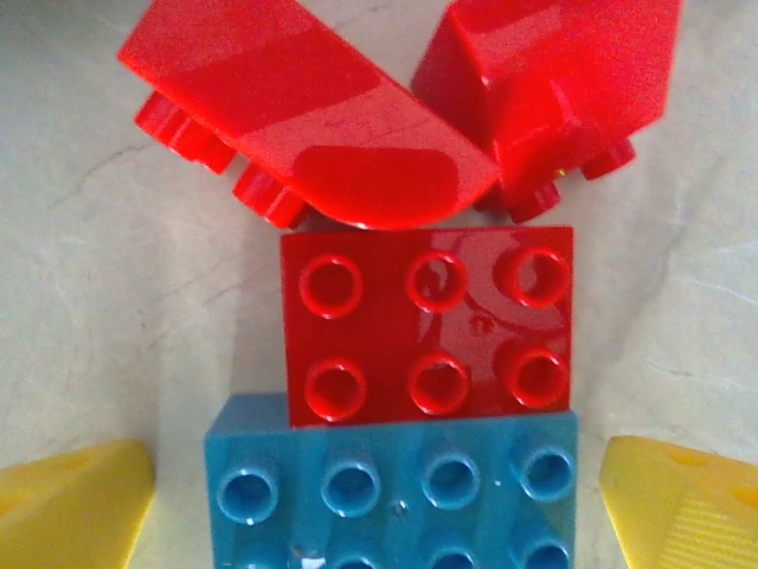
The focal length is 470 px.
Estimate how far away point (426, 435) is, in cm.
7.6
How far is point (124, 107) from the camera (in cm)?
8.5
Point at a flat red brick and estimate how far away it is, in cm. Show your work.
Pixel: (432, 326)
Edge pixels: (285, 330), (572, 322)
Size in pixels = √((572 − 285)² + (330 − 322)²) = 287 px
True size ≈ 4.6 cm
Depth = focal length × true size ÷ size in pixels = 470 × 4.6 ÷ 287 = 7.5 cm
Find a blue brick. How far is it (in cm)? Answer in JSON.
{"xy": [391, 475], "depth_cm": 7.6}
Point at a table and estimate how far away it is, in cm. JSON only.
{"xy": [96, 298], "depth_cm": 8.9}
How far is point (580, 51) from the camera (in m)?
0.061
